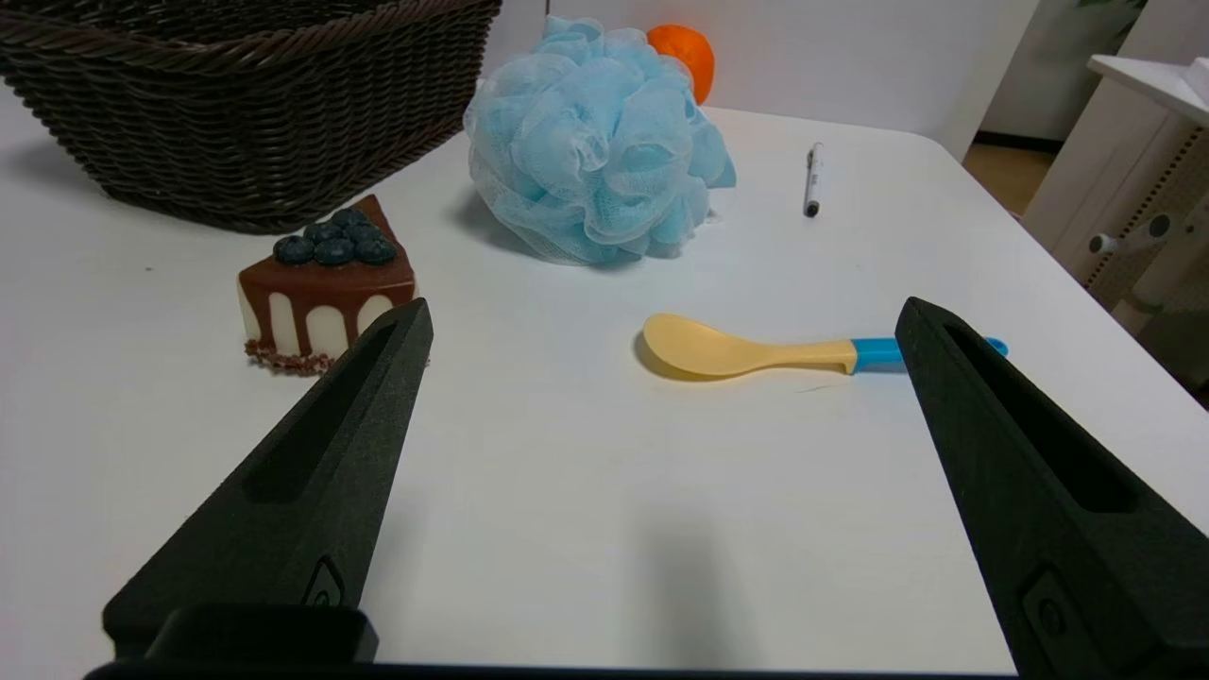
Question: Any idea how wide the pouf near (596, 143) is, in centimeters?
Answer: Around 13.5 cm, I'd say.

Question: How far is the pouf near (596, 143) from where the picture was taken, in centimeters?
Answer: Estimated at 29.1 cm.

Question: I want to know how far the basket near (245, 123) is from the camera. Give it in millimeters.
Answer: 288 mm, roughly.

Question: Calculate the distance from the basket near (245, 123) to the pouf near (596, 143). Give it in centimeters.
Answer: The distance is about 16.6 cm.

